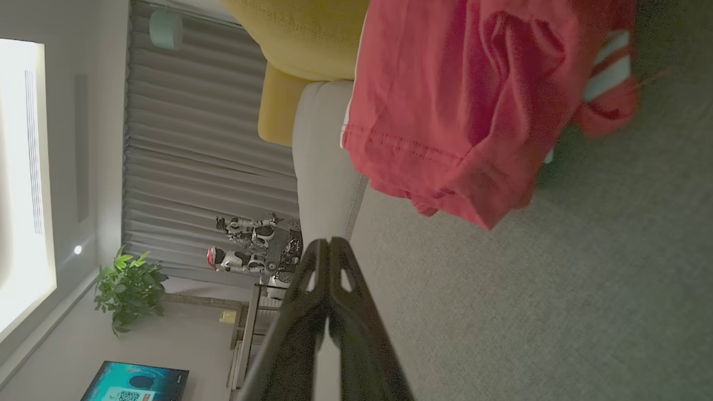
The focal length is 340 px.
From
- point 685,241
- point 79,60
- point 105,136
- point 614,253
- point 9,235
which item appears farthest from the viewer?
point 105,136

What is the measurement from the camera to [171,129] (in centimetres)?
357.5

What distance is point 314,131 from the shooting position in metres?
1.304

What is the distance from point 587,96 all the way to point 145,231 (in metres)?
4.594

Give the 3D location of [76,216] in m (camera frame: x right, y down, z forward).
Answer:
(-2.994, 0.164, 3.332)

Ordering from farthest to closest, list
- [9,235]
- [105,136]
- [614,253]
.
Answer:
[105,136] → [9,235] → [614,253]

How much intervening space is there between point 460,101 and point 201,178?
4.090 m

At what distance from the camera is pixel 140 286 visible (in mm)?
3263

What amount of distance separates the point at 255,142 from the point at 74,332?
104.35 inches

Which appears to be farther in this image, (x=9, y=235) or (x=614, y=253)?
(x=9, y=235)

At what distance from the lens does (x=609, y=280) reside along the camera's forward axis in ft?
0.457

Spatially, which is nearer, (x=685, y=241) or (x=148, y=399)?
(x=685, y=241)

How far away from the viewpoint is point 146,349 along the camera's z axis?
9.695ft

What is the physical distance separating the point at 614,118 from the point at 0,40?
3300 mm

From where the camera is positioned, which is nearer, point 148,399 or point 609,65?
point 609,65

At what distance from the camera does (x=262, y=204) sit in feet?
13.216

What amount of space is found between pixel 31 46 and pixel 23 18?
20.3 centimetres

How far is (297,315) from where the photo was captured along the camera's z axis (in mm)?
72

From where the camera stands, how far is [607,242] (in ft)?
0.470

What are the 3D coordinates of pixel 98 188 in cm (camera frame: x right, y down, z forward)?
(-290.6, -14.6, 356.5)

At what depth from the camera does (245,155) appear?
382.0 cm

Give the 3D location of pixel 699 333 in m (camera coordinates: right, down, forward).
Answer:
(0.111, 0.043, 0.111)
